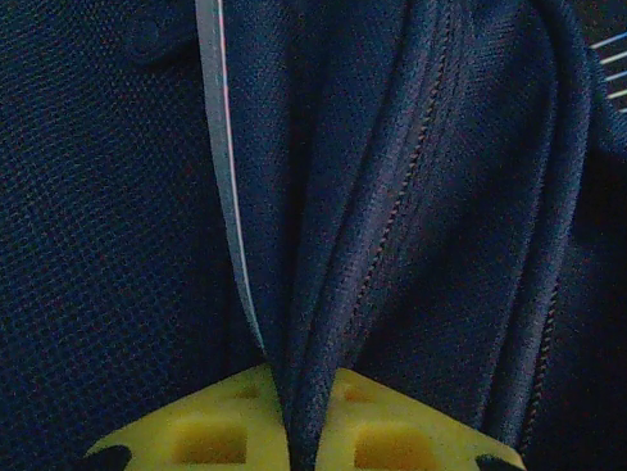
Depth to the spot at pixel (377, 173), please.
74mm
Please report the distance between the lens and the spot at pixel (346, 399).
78mm
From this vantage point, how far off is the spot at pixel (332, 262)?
73mm
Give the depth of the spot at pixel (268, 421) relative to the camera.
71mm
